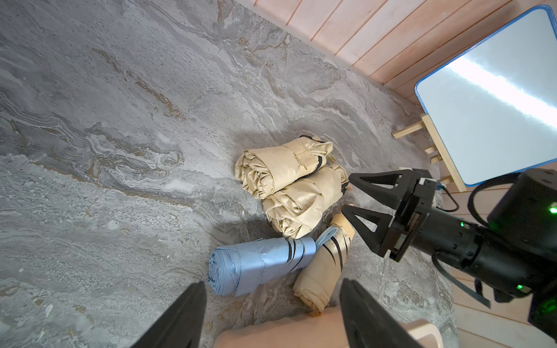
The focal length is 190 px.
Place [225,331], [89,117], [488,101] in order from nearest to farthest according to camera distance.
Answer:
1. [89,117]
2. [225,331]
3. [488,101]

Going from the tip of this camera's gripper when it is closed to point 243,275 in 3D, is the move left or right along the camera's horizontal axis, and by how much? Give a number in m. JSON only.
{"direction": "left", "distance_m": 0.036}

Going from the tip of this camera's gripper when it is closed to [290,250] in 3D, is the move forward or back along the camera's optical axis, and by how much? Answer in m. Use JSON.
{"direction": "forward", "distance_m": 0.175}

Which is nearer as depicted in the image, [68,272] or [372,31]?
[68,272]

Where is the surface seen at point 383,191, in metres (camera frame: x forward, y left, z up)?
(0.245, -0.139, -0.016)

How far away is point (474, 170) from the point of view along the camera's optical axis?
47.3 cm

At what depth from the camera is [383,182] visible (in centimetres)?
26.7

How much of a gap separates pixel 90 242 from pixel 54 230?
0.106ft

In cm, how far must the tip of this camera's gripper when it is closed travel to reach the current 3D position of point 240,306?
22.1

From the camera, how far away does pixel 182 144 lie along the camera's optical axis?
27.0 cm

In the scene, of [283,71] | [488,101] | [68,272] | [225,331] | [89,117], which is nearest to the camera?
[68,272]

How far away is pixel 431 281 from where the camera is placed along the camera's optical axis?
0.52 metres

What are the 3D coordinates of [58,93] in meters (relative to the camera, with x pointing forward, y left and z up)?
(0.216, 0.239, 0.088)

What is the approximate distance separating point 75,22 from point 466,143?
2.411ft

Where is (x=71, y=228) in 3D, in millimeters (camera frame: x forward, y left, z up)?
(206, 213, -50)

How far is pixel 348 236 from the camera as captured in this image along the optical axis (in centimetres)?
35.5

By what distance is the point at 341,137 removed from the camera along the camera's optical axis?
42.9 centimetres

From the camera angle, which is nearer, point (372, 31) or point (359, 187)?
point (359, 187)

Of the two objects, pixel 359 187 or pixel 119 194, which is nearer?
pixel 119 194

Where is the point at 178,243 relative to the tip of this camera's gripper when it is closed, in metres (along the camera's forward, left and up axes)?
(0.155, 0.122, -0.029)

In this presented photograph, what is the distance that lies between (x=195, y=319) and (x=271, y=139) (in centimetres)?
28.7

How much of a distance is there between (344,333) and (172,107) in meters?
0.36

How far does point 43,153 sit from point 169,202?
129 mm

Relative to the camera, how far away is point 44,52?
0.708 feet

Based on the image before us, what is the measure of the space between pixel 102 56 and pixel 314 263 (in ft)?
1.28

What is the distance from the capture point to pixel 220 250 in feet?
0.77

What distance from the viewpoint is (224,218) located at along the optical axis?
28.3 centimetres
